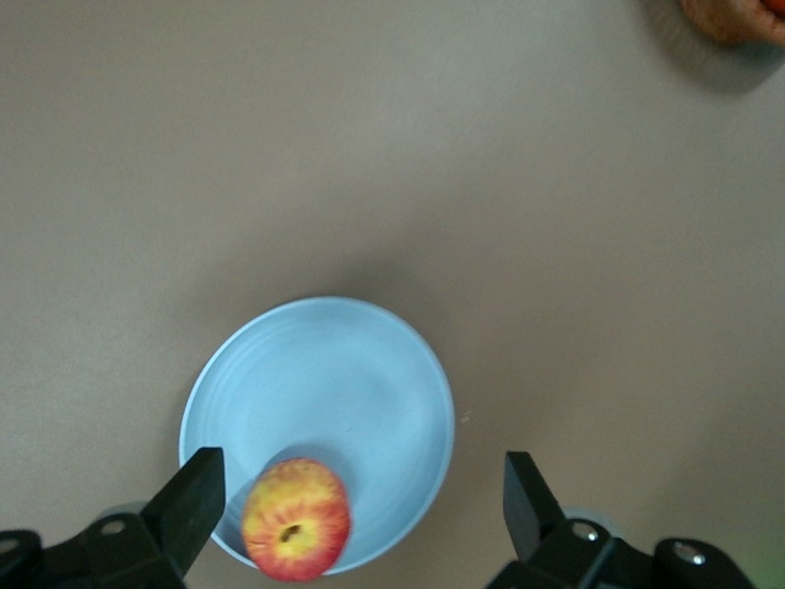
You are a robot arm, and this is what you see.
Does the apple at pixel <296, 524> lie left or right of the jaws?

left

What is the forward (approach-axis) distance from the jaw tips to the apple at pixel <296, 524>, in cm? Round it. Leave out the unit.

13

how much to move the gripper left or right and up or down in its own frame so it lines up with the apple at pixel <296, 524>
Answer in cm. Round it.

left 5, down 9

